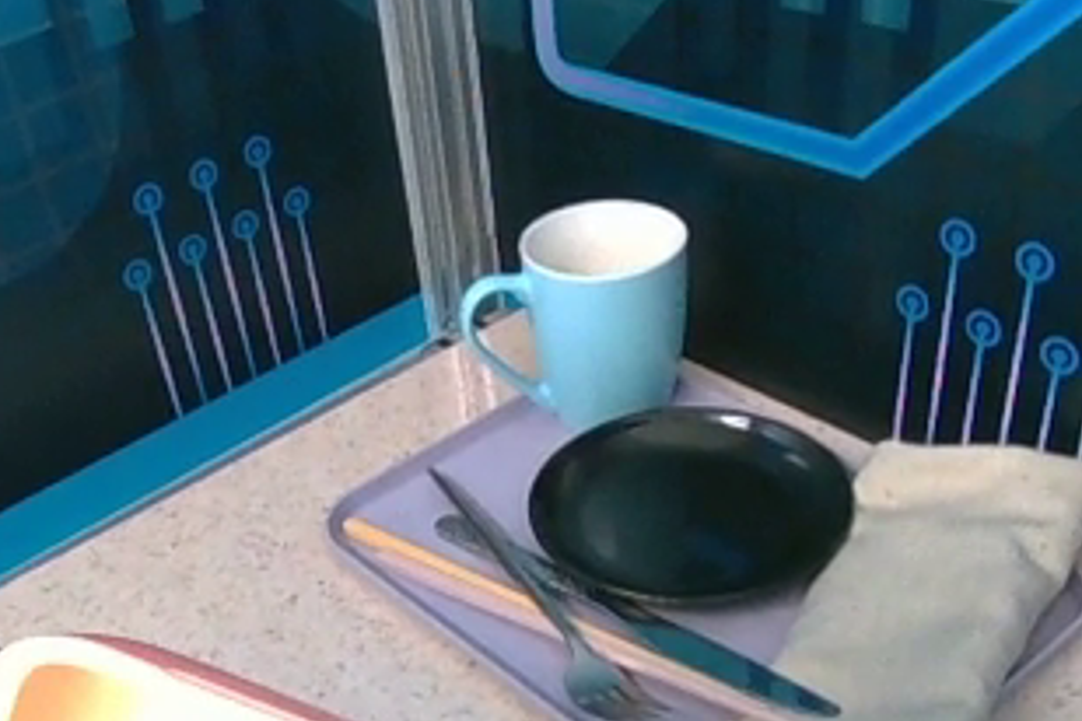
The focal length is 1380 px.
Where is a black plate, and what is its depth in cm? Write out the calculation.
Pixel: (691, 502)
Edge pixels: (526, 507), (852, 507)
Size in the image = 852 - 526 = 326 px
Physical size ≈ 15.1 cm
Depth = focal length * physical size / size in the image = 1380 * 15.1 / 326 = 63.9 cm
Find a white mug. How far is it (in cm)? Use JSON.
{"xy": [597, 309], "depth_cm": 67.2}
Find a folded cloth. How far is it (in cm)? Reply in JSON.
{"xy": [912, 642], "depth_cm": 55.2}
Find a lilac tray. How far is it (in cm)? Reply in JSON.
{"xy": [400, 519], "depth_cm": 69.8}
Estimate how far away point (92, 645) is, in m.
0.112
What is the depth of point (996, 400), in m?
0.630
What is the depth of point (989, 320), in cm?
61.4
